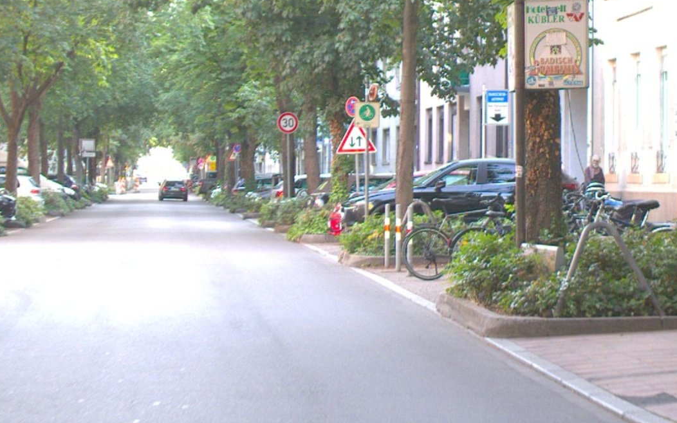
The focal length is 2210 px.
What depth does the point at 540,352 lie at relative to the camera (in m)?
18.7

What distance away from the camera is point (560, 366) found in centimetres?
1746

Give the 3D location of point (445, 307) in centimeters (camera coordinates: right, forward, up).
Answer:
(120, 2486, -107)

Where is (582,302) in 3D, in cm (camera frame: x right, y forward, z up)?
(221, 2002, -81)

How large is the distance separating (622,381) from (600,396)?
69 centimetres

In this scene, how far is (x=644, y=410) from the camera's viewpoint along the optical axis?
1437 cm

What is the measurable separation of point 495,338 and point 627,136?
2805 centimetres

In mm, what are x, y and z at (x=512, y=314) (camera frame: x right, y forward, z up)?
(1692, 21502, -996)

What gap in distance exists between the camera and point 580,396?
1551 centimetres

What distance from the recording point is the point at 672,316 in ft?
65.7

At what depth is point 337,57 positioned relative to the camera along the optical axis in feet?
150

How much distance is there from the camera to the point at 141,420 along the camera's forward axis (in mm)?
13545

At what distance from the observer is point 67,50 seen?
191ft

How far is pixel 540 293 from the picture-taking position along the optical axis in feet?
68.2

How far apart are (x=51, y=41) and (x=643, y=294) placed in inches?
1586

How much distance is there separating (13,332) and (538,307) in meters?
4.86
